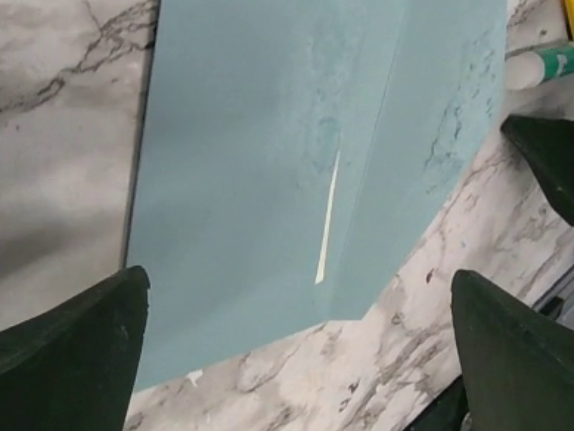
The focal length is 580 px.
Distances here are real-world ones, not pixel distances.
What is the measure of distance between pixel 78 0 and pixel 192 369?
138 millimetres

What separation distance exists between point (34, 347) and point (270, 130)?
12.1 centimetres

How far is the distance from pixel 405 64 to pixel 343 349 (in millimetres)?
149

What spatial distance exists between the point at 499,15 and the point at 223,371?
0.617ft

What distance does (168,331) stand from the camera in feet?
0.671

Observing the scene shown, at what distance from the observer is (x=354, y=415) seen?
1.141 feet

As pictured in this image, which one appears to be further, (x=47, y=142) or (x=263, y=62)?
(x=263, y=62)

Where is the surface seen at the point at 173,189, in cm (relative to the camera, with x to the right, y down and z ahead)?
(-3.5, -0.8, 18.0)

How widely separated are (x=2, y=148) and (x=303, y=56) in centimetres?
10.0

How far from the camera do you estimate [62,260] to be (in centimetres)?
16.4

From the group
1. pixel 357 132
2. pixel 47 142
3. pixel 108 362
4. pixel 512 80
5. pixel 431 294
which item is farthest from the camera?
pixel 431 294

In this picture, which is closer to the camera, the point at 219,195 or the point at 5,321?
the point at 5,321

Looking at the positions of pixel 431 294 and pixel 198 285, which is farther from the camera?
pixel 431 294

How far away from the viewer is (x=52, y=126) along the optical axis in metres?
0.147

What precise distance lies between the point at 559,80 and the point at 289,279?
25.0 centimetres

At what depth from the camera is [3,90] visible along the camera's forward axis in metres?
0.135

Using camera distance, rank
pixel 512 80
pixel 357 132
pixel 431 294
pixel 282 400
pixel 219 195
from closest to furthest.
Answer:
pixel 219 195
pixel 357 132
pixel 282 400
pixel 512 80
pixel 431 294

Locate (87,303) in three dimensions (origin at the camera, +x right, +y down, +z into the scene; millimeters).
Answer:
(-40, 18, 120)

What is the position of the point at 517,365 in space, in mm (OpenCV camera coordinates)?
(39, 25, 96)

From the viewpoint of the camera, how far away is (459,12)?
0.244 meters

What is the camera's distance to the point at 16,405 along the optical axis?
8.8cm

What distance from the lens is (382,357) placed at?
1.129 feet

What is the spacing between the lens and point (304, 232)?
0.236 meters
